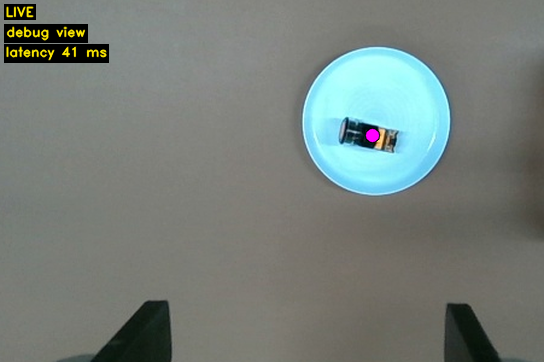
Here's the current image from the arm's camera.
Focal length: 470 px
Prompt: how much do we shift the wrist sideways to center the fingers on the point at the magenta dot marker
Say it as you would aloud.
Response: right: fifty-two millimetres

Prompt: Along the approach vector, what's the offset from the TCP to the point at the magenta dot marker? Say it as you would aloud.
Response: four hundred eight millimetres

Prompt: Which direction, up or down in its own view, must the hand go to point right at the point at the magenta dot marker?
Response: up

